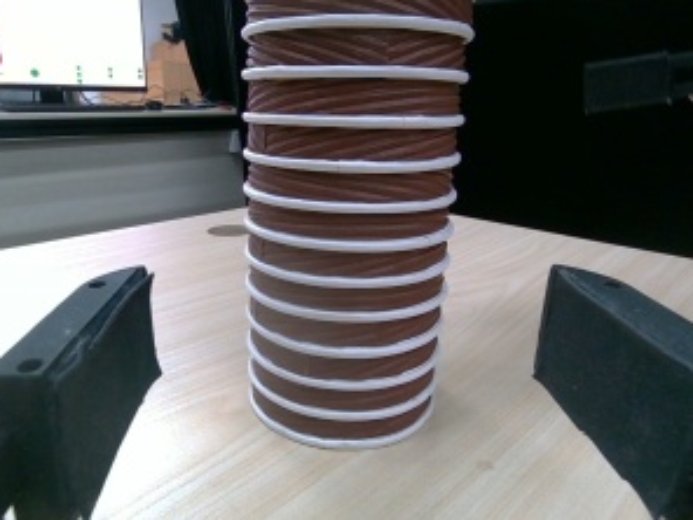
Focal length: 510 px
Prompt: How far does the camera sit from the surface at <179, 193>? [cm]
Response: Estimated at 160.0 cm.

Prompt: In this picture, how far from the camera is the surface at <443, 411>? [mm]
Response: It's about 238 mm away.

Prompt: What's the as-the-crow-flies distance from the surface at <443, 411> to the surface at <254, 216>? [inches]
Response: Approximately 4.9 in.

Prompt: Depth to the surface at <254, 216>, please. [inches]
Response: The surface at <254, 216> sits about 8.0 in away.

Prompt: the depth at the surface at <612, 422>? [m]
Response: About 0.082 m from the camera.

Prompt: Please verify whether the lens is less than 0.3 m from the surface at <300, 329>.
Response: yep

